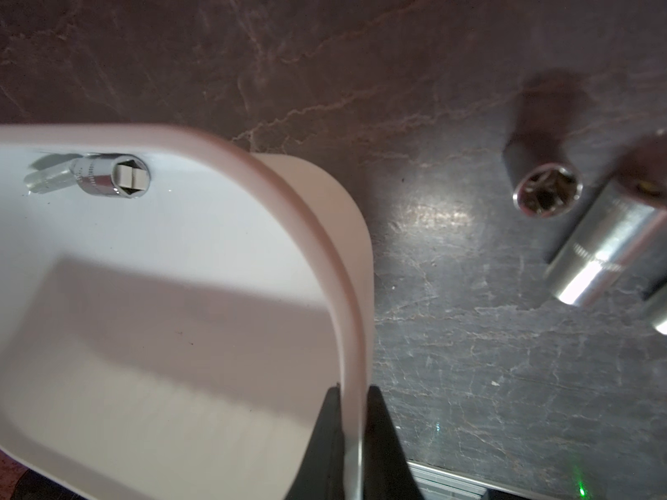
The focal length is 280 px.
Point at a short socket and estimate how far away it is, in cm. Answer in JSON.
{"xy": [545, 179], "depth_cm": 8.4}
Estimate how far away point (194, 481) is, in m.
0.145
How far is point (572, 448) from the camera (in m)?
0.221
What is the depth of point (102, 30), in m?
0.111
